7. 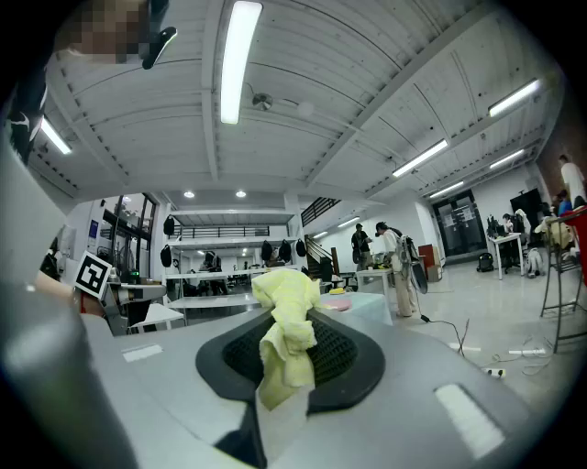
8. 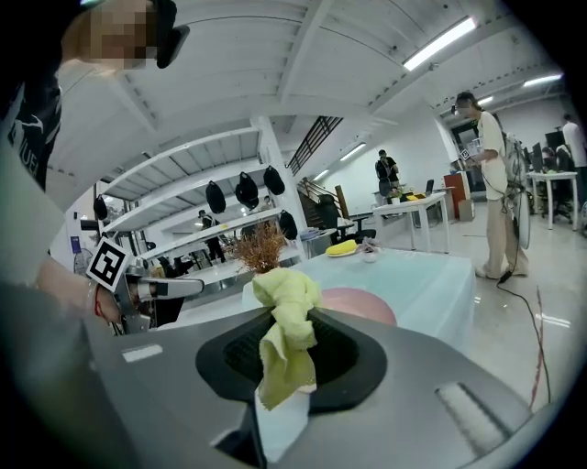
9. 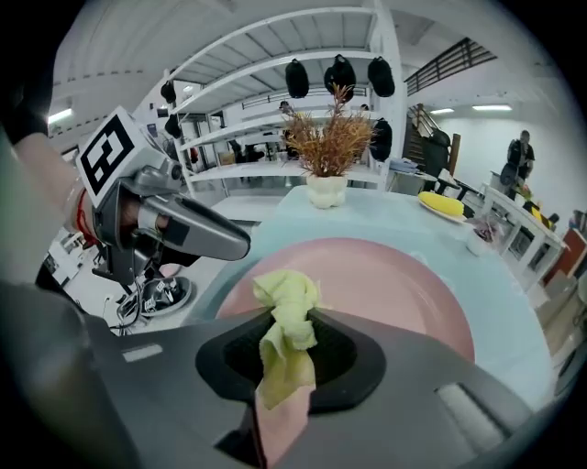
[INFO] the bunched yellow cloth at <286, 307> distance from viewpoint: 0.1 meters
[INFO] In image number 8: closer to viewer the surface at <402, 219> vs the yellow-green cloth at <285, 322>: the yellow-green cloth at <285, 322>
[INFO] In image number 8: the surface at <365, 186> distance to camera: 4.4 meters
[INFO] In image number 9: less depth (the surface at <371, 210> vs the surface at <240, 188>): the surface at <371, 210>
